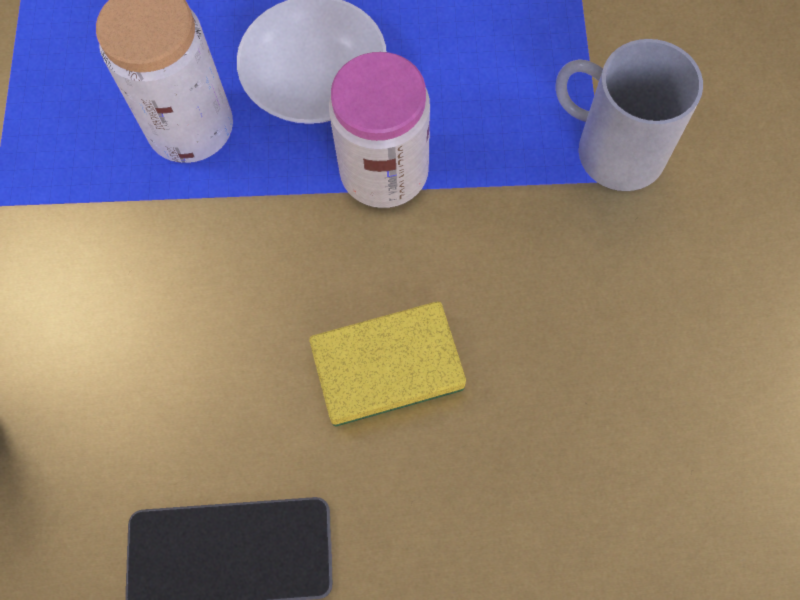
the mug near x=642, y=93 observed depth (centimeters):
79.1
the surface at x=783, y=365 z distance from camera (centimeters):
74.6
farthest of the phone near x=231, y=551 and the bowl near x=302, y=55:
bowl
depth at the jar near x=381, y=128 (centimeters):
68.3
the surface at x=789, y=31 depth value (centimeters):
86.2
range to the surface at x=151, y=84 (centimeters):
70.1
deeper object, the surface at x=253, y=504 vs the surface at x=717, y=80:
surface at x=717, y=80
